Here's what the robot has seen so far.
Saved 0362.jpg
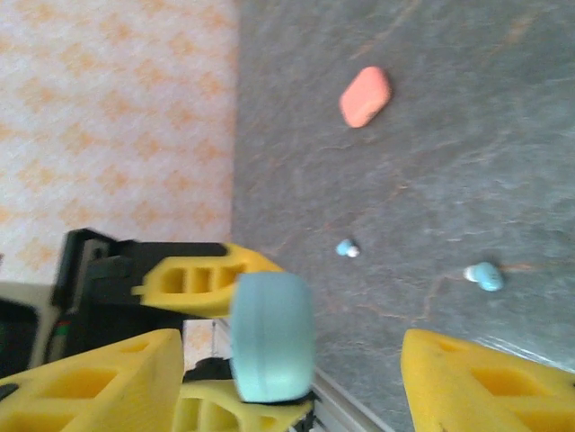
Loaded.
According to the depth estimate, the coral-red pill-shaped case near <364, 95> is 36 centimetres from the camera.
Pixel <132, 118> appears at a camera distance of 70 centimetres.
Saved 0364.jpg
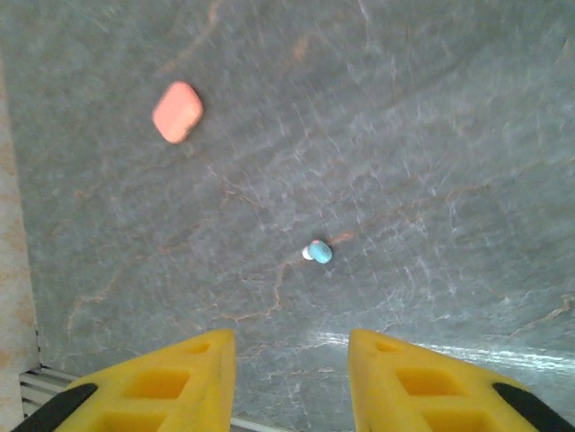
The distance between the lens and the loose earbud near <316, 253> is 30 centimetres.
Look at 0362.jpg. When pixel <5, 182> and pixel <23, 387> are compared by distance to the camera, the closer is pixel <23, 387>.
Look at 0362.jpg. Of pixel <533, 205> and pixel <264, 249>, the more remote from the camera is pixel <264, 249>.
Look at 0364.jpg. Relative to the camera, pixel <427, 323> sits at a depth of 27 centimetres.
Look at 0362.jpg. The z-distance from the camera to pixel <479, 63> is 27 centimetres.
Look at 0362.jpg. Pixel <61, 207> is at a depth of 65 centimetres.
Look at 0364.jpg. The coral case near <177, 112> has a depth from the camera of 36 centimetres.
